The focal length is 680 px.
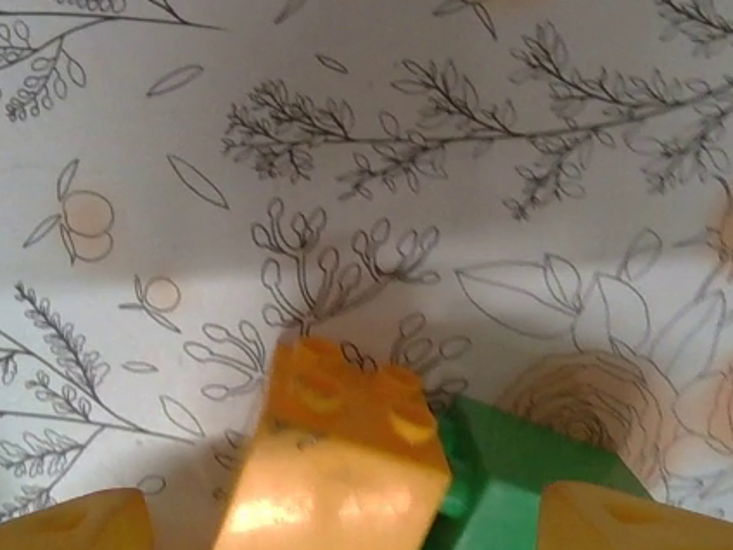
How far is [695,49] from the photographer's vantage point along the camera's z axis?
12.4cm

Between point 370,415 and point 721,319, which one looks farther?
point 721,319

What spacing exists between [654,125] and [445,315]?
0.173 ft

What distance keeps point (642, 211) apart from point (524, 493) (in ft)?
0.192

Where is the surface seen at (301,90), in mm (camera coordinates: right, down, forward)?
(-12, -33, 121)

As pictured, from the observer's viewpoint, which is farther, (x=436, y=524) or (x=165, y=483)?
(x=165, y=483)

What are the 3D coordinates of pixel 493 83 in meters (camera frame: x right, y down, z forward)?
(0.023, -0.035, 0.123)

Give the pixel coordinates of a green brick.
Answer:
(514, 530)

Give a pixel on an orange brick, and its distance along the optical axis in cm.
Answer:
(324,511), 10.7 cm

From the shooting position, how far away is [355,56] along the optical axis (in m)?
0.120

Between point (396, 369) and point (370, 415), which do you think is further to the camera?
point (396, 369)

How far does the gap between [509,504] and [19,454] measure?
0.098 m

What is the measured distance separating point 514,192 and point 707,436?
68 millimetres

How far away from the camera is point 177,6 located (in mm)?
116

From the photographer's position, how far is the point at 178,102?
12.0 centimetres

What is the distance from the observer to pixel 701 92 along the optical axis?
12.6 cm

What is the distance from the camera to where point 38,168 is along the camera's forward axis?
122 millimetres

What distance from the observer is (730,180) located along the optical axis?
13.0 centimetres

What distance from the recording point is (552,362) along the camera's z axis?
0.451 feet
